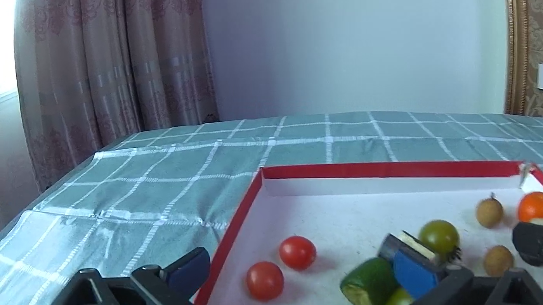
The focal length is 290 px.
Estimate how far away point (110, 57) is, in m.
0.678
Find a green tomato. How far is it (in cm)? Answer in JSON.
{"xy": [438, 235], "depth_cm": 19.0}
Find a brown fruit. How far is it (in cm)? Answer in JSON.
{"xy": [499, 259], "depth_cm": 17.1}
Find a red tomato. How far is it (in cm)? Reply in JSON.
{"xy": [298, 254], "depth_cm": 20.4}
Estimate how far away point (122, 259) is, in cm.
22.8
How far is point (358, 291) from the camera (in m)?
0.163
